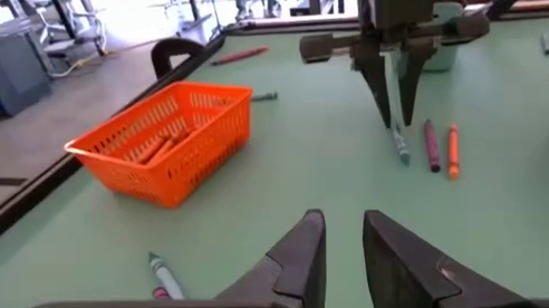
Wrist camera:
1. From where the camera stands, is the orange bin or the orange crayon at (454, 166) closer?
The orange crayon.
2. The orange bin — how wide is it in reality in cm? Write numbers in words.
Seventeen centimetres.
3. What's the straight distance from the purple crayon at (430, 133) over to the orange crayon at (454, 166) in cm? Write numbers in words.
Six centimetres.
